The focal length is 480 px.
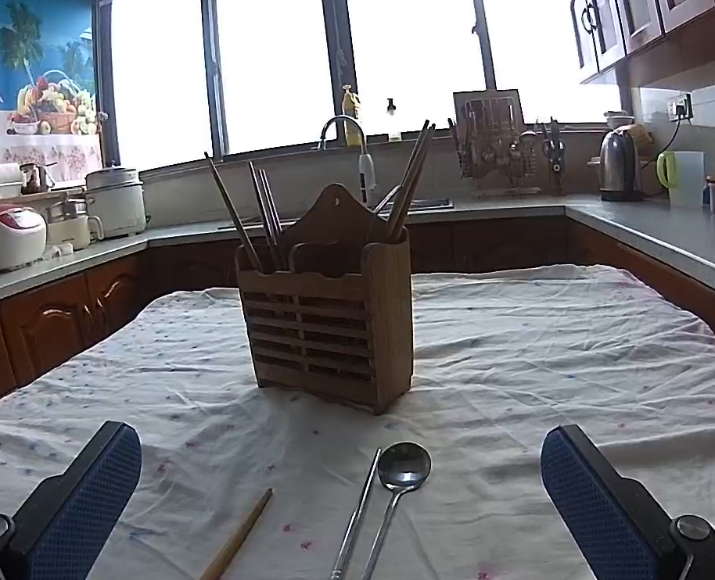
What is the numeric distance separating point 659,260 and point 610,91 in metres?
1.592

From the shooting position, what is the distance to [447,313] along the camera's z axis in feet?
2.046

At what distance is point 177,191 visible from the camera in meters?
2.257

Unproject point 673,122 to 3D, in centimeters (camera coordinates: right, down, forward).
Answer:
(120.5, -62.7, 145.7)

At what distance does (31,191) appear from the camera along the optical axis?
5.408 feet

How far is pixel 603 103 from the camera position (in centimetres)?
187.3

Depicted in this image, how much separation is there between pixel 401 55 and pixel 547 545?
217.2cm

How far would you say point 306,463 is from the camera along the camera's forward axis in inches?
12.78

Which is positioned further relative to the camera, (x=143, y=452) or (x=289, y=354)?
(x=289, y=354)

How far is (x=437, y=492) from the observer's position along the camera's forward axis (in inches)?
10.95

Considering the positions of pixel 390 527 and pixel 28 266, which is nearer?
pixel 390 527

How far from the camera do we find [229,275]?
160.1 centimetres

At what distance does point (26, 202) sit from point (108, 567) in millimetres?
1835

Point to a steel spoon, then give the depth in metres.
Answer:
(381,539), 0.242 metres

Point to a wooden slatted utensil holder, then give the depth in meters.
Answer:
(328, 328), 0.398 meters

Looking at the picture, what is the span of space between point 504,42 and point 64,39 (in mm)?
2190

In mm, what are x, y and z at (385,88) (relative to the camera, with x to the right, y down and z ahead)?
(133, -918, 2066)

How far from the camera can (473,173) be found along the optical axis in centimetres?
174.2
